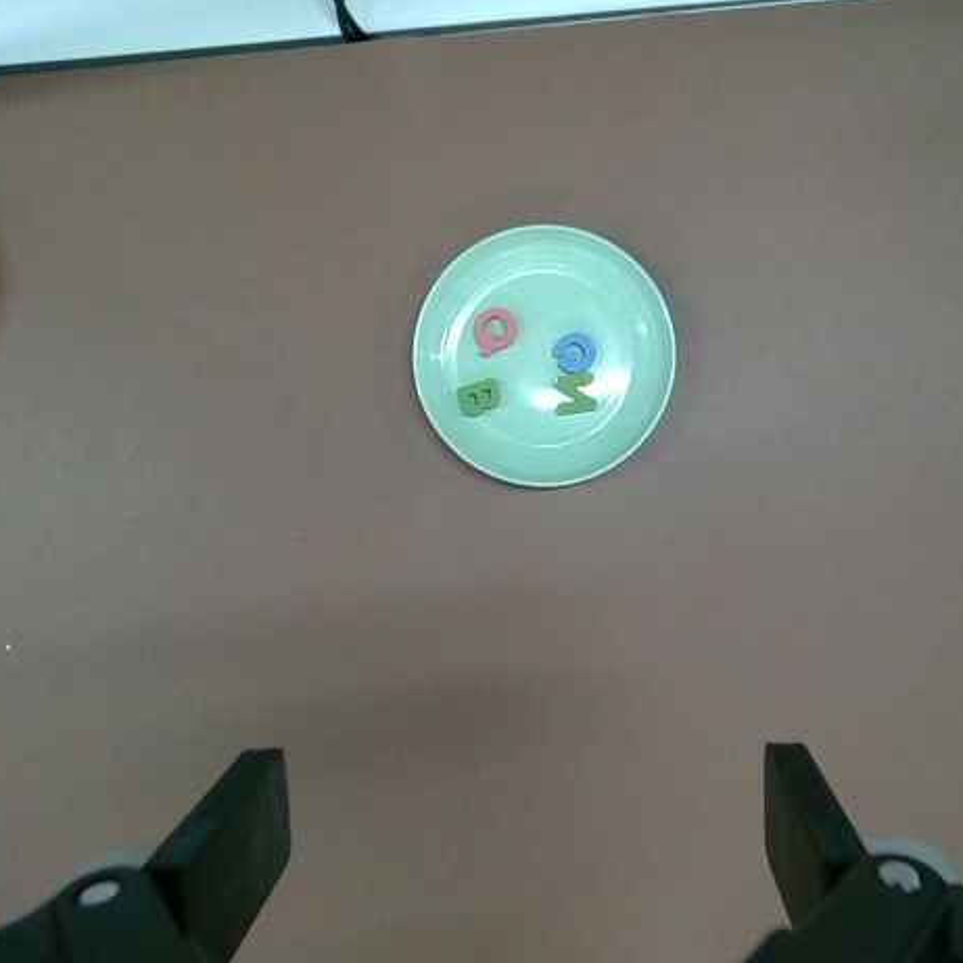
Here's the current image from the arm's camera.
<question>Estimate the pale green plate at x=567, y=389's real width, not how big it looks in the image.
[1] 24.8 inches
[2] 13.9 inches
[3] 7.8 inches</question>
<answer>3</answer>
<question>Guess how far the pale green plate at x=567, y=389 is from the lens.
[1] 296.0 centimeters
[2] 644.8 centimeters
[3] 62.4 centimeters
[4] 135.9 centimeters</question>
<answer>3</answer>
